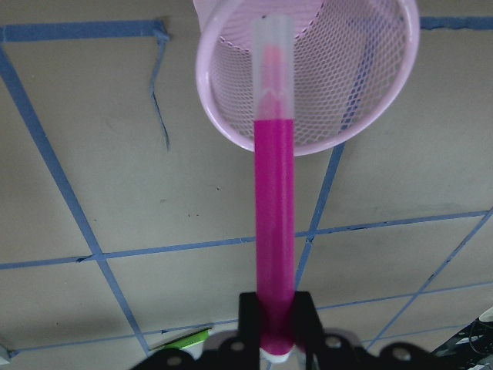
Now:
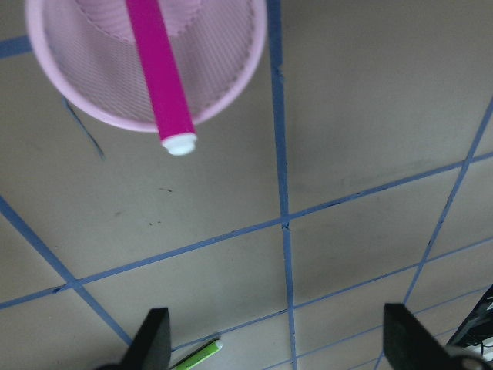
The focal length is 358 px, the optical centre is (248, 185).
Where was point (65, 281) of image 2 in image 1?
[91, 253]
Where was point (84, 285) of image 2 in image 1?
[107, 259]
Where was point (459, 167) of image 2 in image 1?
[482, 216]
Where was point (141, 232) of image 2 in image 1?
[177, 221]
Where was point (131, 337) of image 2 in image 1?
[133, 313]
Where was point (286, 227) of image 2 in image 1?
[310, 240]
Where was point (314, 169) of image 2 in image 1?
[355, 193]
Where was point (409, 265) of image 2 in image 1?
[405, 293]
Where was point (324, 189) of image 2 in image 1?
[357, 213]
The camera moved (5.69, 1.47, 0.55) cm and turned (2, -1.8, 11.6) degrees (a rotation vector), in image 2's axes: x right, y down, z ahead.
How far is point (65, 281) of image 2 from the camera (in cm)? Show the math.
Match in image 1: (91, 253)
Lens distortion: small
With the camera's turn undone = (91, 253) rotated by (-2, 1.8, -11.6) degrees = (121, 294)
Parallax in x = 121 - 65 = 56 px
Pixels from centre = 121 - 248 = -127 px
Depth = (focal length * move right - pixels from centre * move ahead) / parallax = (358 * 5.69 - (-127) * 0.55) / 56 = (2037.02 - (-69.85)) / 56 = 2106.87 / 56 = 37.6 cm
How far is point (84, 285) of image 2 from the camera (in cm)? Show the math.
Match in image 1: (107, 259)
Lens distortion: small
With the camera's turn undone = (107, 259) rotated by (-2, 1.8, -11.6) degrees = (137, 297)
Parallax in x = 137 - 84 = 53 px
Pixels from centre = 137 - 248 = -111 px
Depth = (focal length * move right - pixels from centre * move ahead) / parallax = (358 * 5.69 - (-111) * 0.55) / 53 = (2037.02 - (-61.05)) / 53 = 2098.07 / 53 = 39.6 cm
